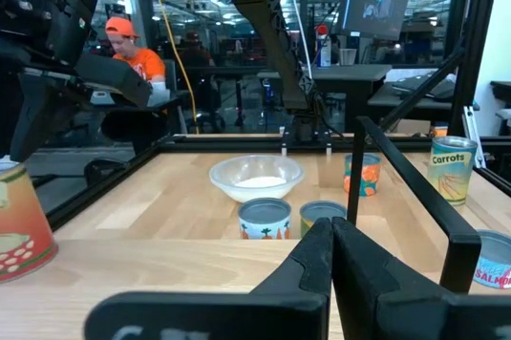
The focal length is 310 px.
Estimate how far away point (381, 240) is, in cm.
41.0
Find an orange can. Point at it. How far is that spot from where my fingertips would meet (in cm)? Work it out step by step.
Where the fingertips would meet: pixel (328, 229), depth ≈ 11.0 cm
Orange can: pixel (24, 247), depth ≈ 26.6 cm
Ahead = object depth - fingertip depth = 26.6 - 11.0 = 15.6 cm
Right of the fingertips ≈ -24.9 cm
Down from the fingertips ≈ 4.4 cm
Distance = sqrt(ahead^2 + right^2 + down^2) = sqrt(15.6^2 + (-24.9)^2 + 4.4^2) = 29.7 cm
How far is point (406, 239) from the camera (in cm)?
41.2
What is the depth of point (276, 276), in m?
0.065
